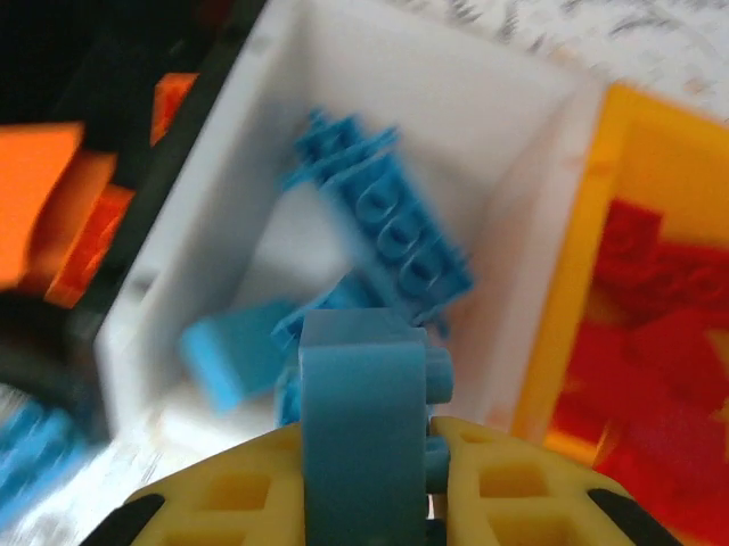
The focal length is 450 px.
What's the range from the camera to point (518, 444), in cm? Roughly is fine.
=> It's about 8cm away.
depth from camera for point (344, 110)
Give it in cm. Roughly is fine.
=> The depth is 20cm.
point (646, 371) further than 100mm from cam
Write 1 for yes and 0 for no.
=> 1
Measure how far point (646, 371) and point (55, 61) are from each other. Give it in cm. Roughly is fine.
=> Straight line: 28cm.
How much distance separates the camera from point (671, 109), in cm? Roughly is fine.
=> Roughly 15cm.
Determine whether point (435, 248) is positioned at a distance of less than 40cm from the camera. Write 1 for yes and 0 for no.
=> 1
